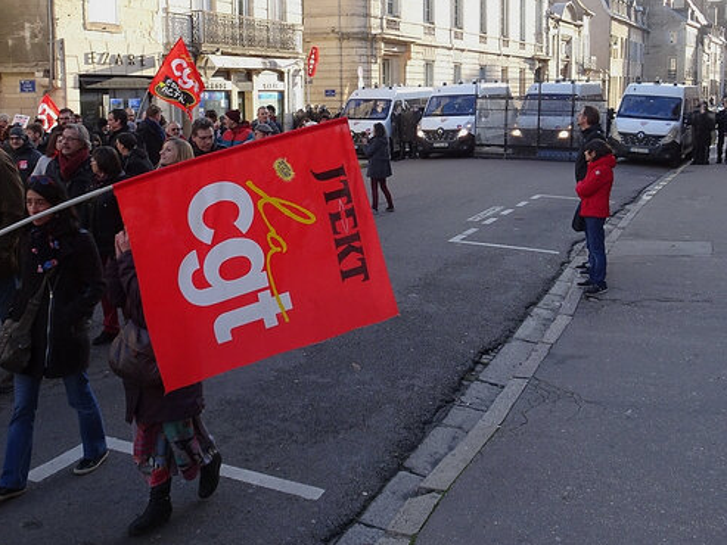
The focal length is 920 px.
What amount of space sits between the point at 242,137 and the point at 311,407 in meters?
7.41

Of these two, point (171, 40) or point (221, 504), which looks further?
point (171, 40)

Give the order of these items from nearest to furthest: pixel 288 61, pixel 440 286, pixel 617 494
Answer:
pixel 617 494, pixel 440 286, pixel 288 61

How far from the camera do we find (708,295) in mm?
9551

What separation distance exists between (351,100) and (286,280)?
2659 centimetres

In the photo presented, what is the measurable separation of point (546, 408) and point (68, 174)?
4185 mm

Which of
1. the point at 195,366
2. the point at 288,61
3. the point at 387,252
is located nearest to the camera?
the point at 195,366

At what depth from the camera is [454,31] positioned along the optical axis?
51031mm

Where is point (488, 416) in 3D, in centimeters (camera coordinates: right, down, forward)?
(84, 96, 619)

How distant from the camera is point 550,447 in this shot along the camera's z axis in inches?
219

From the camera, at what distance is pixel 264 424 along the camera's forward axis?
6.08m

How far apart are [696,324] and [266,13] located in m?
27.6

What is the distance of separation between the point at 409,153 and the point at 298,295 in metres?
26.8

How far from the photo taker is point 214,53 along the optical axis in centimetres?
2968

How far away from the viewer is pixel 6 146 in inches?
559

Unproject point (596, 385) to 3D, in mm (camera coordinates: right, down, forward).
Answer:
(1699, 822, 6736)

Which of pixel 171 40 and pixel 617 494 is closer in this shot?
pixel 617 494

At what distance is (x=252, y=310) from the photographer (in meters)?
4.18

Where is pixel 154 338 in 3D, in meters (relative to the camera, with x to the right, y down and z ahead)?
(-0.92, 0.29, 4.04)

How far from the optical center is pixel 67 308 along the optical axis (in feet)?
16.5

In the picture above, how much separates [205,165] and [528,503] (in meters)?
2.41

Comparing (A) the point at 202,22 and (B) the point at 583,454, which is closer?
(B) the point at 583,454

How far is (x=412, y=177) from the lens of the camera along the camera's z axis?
74.2ft
